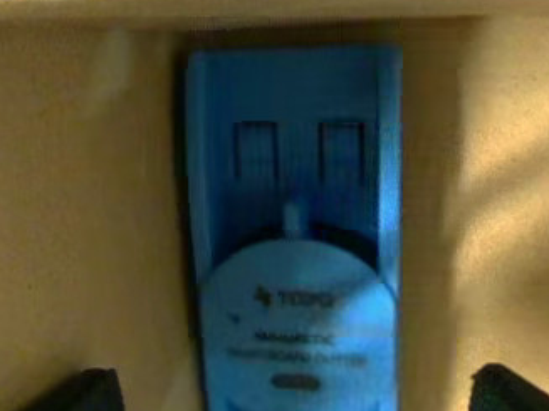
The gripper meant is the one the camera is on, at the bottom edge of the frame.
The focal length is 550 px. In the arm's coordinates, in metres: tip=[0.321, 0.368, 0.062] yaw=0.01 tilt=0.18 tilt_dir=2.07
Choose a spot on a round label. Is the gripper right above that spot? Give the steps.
Round label: pixel (292, 294)
Going straight down, the gripper lands at: (306, 297)
Error right in the picture: about -0.004 m
Error up in the picture: about 0.000 m
Picture right, in the arm's axes = (cos(yaw), sin(yaw)) = (cos(0.01), sin(0.01)) = (1.000, 0.010)
Picture up, in the arm's axes = (-sin(yaw), cos(yaw)) = (-0.010, 1.000)
Move = error right * picture right + error up * picture up = -0.004 * (1.000, 0.010) + 0.000 * (-0.010, 1.000) = (-0.004, 0.000) m
New position = tip + move = (0.321, 0.368) + (-0.004, 0.000) = (0.317, 0.368) m
Distance to move = sqrt((-0.004)^2 + 0.000^2) = 0.004 m
Lined up (within 0.02 m)? 0.004 < 0.02, so yes
